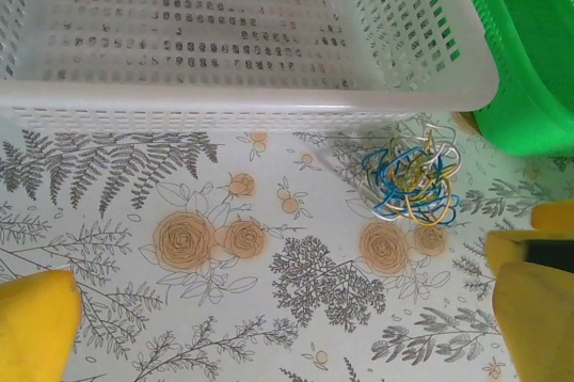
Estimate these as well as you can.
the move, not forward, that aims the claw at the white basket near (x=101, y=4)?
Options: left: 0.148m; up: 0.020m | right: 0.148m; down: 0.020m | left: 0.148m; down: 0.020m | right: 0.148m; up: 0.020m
left: 0.148m; up: 0.020m
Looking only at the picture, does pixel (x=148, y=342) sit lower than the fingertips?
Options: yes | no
yes
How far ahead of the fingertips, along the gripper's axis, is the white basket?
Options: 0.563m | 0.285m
0.285m
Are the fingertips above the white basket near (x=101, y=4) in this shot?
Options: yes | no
no
